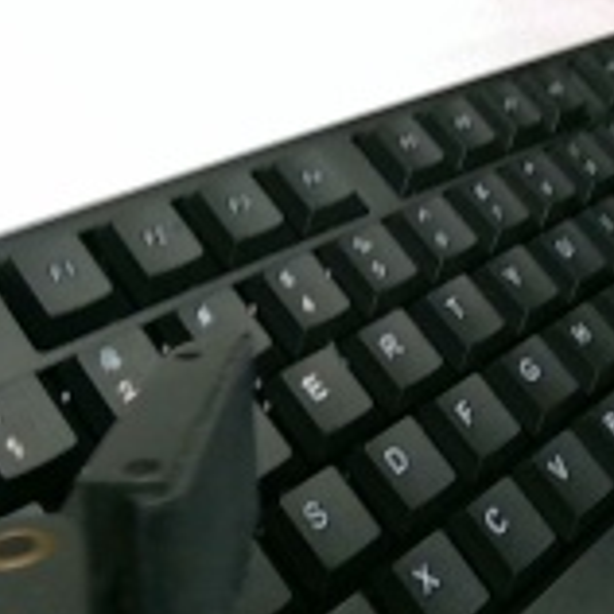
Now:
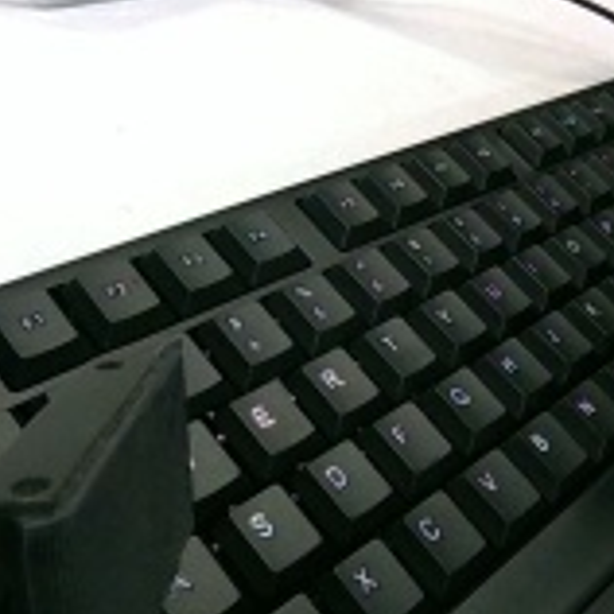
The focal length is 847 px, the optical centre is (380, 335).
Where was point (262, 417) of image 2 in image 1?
[314, 389]
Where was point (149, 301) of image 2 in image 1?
[192, 250]
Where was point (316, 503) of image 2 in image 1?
[375, 489]
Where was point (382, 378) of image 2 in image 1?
[446, 347]
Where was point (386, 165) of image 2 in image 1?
[451, 99]
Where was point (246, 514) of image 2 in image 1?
[299, 502]
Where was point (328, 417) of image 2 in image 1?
[387, 390]
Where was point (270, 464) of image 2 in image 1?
[324, 443]
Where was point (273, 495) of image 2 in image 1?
[328, 480]
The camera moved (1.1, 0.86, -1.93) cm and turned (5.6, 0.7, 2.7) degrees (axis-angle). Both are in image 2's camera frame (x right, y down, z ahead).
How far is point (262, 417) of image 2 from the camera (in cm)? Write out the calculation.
Match in image 1: (314, 389)
Lens distortion: small
Without the rotation = (314, 389) rotated by (-5.6, -0.7, -2.7) degrees = (307, 476)
Parallax in y = 476 - 417 = 59 px
Pixels from centre = 476 - 335 = 141 px
Depth = (focal length * move down - pixels from centre * move ahead) / parallax = (847 * 0.86 - 141 * (-1.93)) / 59 = (728.42 - (-272.13)) / 59 = 1000.55 / 59 = 17.0 cm
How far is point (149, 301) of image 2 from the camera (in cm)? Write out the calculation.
Match in image 1: (192, 250)
Lens distortion: small
Without the rotation = (192, 250) rotated by (-5.6, -0.7, -2.7) degrees = (180, 342)
Parallax in y = 342 - 301 = 41 px
Pixels from centre = 342 - 335 = 7 px
Depth = (focal length * move down - pixels from centre * move ahead) / parallax = (847 * 0.86 - 7 * (-1.93)) / 41 = (728.42 - (-13.51)) / 41 = 741.93 / 41 = 18.1 cm
